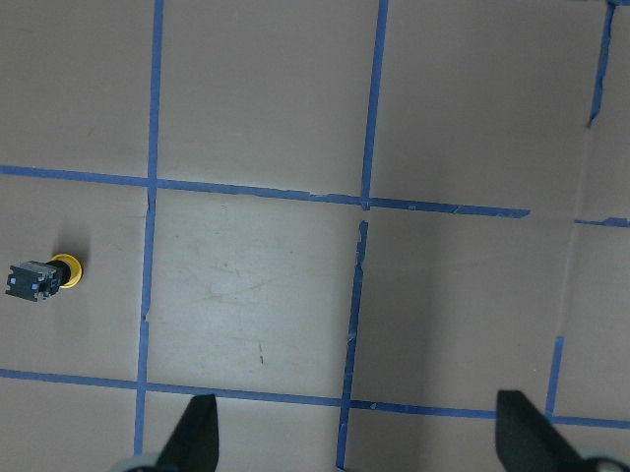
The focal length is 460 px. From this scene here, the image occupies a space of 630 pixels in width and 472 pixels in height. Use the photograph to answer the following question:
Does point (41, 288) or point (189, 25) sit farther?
point (189, 25)

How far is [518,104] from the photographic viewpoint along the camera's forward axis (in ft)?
1.636

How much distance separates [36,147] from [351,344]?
418 millimetres

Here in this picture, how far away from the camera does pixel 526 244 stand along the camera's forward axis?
51.6 centimetres

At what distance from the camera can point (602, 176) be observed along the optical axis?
1.665 ft

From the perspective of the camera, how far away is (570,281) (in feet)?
1.711

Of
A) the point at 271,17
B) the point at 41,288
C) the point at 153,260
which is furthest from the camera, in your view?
the point at 153,260

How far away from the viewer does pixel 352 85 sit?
496 mm

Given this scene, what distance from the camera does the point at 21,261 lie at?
519mm

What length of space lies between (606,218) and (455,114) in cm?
21.0

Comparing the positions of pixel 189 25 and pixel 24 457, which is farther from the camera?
pixel 24 457

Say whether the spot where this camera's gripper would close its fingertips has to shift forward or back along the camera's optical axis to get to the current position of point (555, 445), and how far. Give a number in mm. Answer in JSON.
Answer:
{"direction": "back", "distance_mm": 49}

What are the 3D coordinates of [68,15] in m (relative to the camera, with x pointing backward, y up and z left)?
(-0.487, 0.237, 0.270)

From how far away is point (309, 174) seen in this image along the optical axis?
50.7 centimetres

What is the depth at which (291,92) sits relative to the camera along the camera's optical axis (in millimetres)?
497

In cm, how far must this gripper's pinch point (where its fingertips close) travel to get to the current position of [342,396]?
40.0

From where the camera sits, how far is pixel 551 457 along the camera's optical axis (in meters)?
0.110

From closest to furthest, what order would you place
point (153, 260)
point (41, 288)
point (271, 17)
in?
point (41, 288) < point (271, 17) < point (153, 260)

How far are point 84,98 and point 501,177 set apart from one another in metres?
0.469

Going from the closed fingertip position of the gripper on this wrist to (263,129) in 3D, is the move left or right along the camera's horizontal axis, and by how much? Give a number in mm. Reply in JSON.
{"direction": "left", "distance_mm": 73}

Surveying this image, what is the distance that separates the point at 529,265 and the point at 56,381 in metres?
0.567

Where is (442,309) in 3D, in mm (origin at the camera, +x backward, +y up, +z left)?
(-525, -85, -142)

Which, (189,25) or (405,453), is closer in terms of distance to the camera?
(189,25)

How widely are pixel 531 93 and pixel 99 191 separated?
0.489 meters

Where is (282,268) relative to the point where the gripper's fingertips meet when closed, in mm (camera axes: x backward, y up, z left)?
(-359, 20, 54)

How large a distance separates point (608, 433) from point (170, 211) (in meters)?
0.580

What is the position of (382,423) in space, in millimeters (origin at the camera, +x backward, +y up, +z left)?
(-541, -224, -75)
